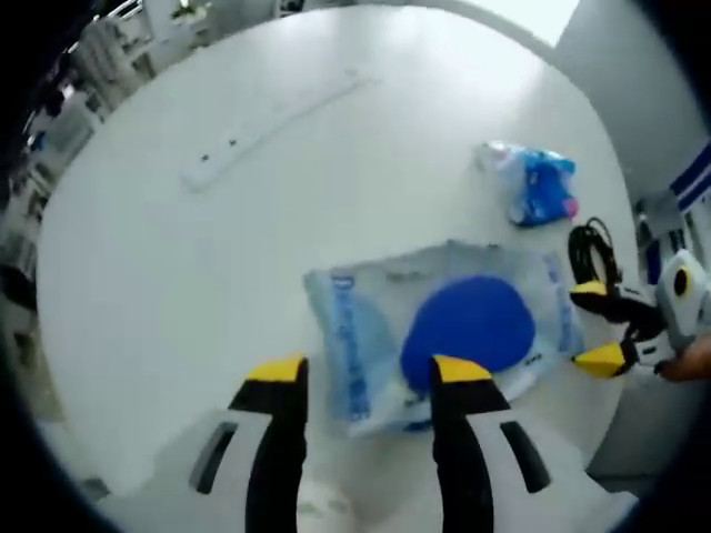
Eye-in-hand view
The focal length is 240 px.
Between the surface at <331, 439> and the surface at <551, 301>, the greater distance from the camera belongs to the surface at <551, 301>.
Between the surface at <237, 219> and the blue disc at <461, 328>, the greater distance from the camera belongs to the surface at <237, 219>.
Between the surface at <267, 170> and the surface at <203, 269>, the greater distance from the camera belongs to the surface at <267, 170>.
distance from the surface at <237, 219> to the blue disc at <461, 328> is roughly seven inches
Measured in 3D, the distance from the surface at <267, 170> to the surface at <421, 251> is six inches.
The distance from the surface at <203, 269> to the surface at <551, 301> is eleven inches.
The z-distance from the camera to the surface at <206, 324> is five inches.
